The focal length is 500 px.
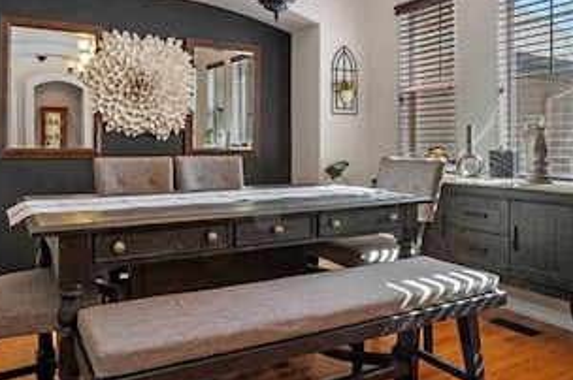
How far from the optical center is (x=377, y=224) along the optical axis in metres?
2.39

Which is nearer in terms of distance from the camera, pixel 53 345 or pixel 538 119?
pixel 53 345

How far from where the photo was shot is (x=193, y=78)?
4226mm

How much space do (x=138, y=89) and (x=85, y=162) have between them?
2.41 feet

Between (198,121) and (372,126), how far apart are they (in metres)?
1.66

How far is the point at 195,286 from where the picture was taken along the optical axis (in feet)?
8.86

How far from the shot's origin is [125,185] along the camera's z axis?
10.2 feet

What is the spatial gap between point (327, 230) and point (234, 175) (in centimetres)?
143

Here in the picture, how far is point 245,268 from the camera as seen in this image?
288cm

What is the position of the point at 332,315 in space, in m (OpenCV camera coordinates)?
(0.14, 0.40, 1.71)

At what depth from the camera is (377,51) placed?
4690 mm

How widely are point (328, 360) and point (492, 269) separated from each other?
1.18 meters

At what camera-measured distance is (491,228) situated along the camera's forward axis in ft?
10.6

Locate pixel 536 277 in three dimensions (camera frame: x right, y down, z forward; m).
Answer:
(1.38, 0.47, 2.99)

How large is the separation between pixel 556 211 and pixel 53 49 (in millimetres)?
3561

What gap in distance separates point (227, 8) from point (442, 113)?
2093mm

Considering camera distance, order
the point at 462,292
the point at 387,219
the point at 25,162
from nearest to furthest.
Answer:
the point at 462,292, the point at 387,219, the point at 25,162

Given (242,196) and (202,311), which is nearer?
(202,311)

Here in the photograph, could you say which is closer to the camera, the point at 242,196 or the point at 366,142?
the point at 242,196

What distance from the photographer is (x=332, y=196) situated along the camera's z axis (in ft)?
8.35

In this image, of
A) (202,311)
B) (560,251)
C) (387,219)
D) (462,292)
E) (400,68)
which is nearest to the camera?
(202,311)

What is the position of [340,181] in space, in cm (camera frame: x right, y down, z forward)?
(47, -10, 471)

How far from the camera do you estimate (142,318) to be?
1526 mm
